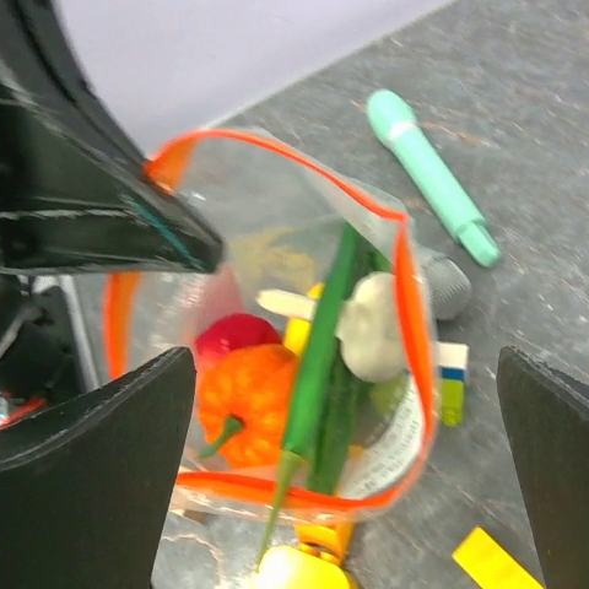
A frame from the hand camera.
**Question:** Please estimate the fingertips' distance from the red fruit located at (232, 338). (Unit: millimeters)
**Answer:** Around 213 mm.

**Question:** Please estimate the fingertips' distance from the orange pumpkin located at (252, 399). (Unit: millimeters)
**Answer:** Around 182 mm.

